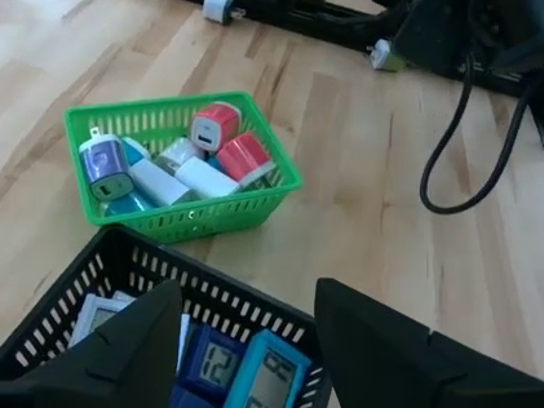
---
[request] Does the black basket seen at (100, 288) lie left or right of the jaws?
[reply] Left, I think.
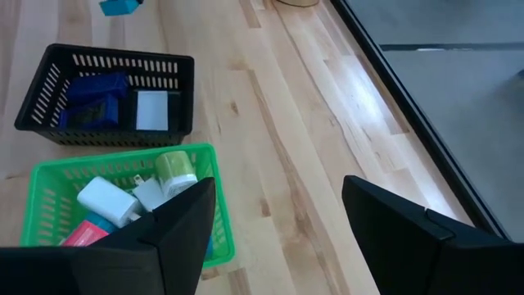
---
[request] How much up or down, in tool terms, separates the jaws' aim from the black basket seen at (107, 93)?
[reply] 0.6 centimetres up.
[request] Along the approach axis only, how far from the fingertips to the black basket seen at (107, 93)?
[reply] 20.4 centimetres in the pointing direction.
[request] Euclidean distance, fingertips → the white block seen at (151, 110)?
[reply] Around 25.8 centimetres, I'd say.
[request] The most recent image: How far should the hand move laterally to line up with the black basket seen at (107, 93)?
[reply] It comes to 18.4 centimetres left.
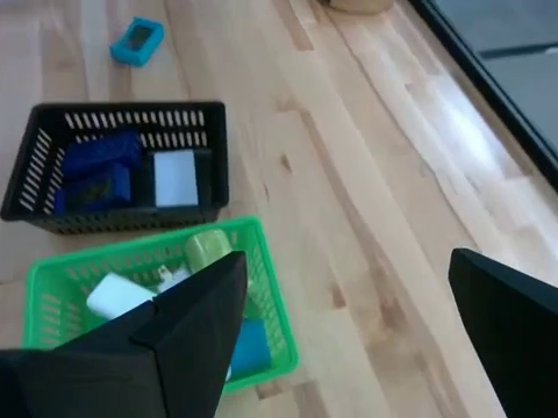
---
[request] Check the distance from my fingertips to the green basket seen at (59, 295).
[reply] 24.6 centimetres.
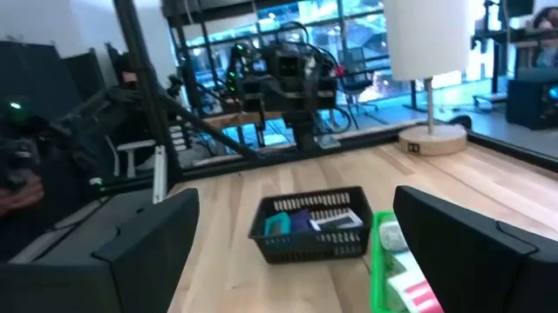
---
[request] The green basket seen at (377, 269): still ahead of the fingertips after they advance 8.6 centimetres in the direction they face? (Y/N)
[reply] Y.
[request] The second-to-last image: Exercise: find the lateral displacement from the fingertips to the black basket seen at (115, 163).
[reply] 18.4 centimetres left to line up with the black basket seen at (115, 163).
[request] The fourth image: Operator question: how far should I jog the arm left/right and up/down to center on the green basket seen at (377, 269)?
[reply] That's 8.3 centimetres right and 13.9 centimetres down.
